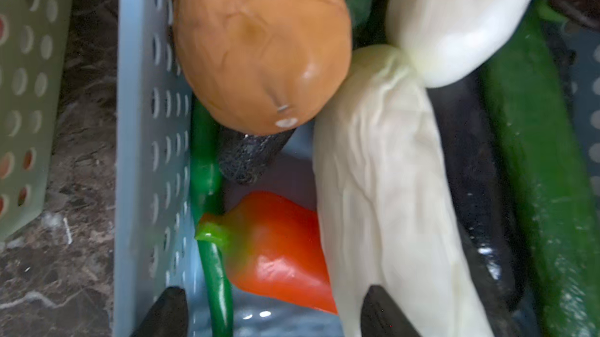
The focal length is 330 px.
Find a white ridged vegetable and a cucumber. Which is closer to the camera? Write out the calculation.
White ridged vegetable: pixel (388, 221), depth ≈ 9.8 cm
Cucumber: pixel (540, 148), depth ≈ 13.5 cm
Compare the depths: 9.8 < 13.5
Closer to the camera: white ridged vegetable
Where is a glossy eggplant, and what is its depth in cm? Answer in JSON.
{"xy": [481, 201], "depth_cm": 14.3}
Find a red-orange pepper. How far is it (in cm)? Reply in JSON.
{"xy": [265, 235], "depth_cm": 13.4}
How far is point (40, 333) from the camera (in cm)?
16.0
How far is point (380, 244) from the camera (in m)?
0.10
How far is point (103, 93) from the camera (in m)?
0.16
